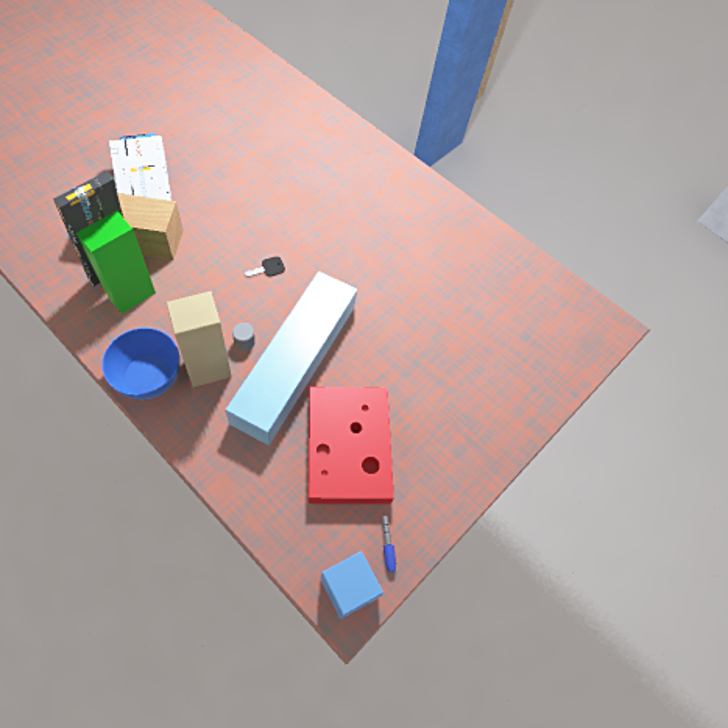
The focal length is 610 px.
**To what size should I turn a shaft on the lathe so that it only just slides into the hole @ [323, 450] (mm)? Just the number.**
15

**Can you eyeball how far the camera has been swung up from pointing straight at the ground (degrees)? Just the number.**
28

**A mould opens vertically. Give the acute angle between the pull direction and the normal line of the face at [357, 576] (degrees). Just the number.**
0

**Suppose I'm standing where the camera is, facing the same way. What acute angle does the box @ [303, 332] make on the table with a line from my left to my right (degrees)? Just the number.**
63

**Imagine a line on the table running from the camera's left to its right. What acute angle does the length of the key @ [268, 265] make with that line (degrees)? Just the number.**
23

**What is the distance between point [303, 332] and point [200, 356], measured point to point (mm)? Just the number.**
119

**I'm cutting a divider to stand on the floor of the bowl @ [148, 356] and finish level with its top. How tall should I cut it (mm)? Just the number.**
36

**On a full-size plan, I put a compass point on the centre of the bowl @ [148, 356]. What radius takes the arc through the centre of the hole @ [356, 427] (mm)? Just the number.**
244

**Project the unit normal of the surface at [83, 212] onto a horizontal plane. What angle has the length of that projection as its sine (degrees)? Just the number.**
79

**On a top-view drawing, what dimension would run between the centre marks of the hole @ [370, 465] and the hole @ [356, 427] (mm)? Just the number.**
44

